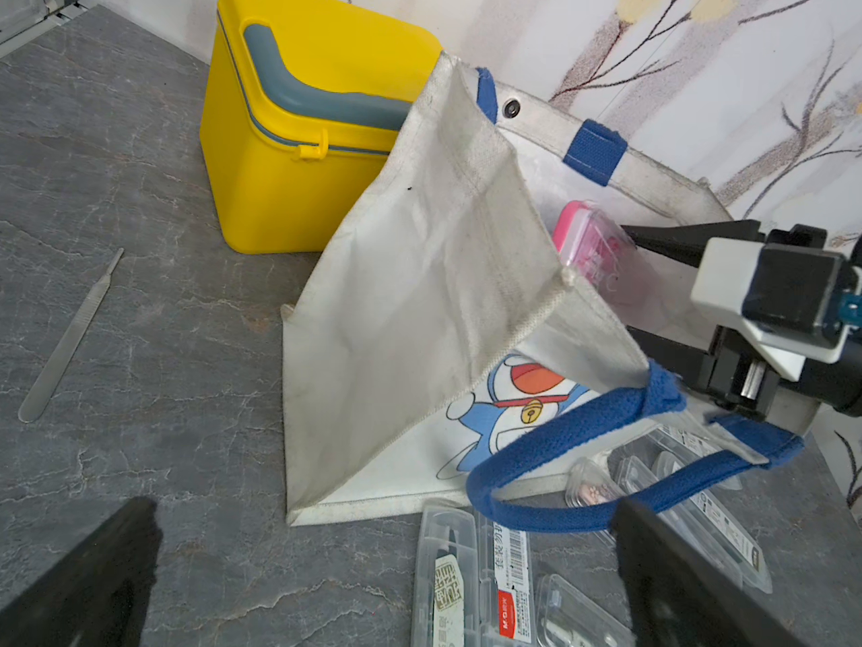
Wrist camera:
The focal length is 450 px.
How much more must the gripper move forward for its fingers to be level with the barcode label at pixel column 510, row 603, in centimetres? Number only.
11.2

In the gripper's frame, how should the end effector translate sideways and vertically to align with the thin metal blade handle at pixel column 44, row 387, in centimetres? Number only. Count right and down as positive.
-19.7, +9.0

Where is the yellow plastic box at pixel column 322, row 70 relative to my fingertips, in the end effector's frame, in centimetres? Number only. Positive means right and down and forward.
-4.2, -5.9, +26.5

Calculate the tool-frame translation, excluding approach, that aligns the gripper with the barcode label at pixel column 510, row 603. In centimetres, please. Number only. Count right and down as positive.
+8.5, +24.1

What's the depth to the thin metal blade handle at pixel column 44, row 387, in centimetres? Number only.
26.1

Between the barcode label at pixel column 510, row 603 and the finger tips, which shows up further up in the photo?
the finger tips

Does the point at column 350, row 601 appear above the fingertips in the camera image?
no

